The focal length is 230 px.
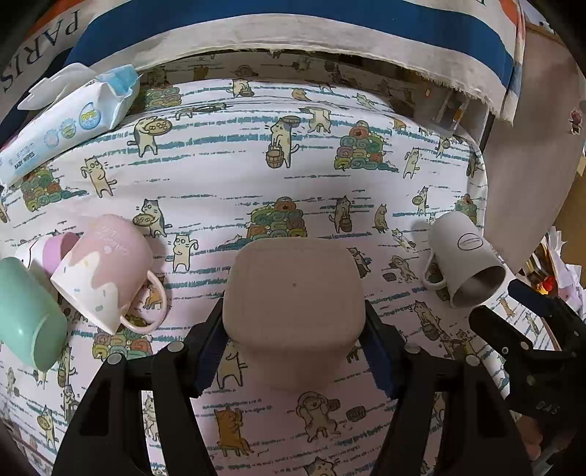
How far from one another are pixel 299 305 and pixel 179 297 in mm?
160

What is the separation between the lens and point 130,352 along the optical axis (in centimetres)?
14.9

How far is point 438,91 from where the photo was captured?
210 millimetres

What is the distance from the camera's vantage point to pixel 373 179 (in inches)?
10.88

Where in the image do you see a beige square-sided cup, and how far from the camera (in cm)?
[293,293], 9.7 cm

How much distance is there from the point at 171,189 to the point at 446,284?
329mm

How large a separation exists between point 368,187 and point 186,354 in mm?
282

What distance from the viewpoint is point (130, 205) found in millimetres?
197

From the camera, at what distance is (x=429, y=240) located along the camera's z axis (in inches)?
10.81

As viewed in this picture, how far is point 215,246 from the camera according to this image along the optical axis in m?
0.254

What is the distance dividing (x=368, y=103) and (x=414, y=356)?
1.133 feet

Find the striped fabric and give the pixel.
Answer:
(293,33)

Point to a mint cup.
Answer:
(26, 311)

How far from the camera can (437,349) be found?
0.581 feet

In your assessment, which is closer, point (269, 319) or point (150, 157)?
point (269, 319)

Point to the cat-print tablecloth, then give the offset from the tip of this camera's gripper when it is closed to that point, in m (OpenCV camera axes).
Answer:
(227, 175), offset (-0.064, -0.104, 0.084)

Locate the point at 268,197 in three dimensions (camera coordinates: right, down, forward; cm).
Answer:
(-2.6, -5.2, 24.7)

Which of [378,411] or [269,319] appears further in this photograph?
[378,411]

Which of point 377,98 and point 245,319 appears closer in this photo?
point 245,319

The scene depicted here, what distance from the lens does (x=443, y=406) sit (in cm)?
13.1

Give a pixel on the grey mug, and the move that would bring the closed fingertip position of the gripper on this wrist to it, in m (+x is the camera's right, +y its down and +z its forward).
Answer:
[465, 264], offset (0.191, -0.013, 0.062)

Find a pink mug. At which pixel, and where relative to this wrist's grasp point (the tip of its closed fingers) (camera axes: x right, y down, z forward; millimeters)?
(106,267), offset (-148, -17, 5)

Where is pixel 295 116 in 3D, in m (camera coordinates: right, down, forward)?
(0.004, -0.123, 0.194)
